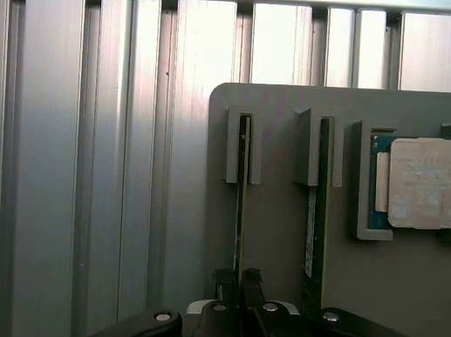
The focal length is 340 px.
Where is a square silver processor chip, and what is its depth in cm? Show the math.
Position in the image: (432, 170)
Edge pixels: (430, 228), (433, 138)
Size in pixels = sqrt((433 - 430)^2 + (228 - 138)^2) = 90 px
Physical size ≈ 4.3 cm
Depth = focal length * physical size / size in pixels = 340 * 4.3 / 90 = 16.2 cm
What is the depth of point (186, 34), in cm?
18.1
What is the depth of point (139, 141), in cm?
18.1
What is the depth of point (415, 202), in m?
0.162
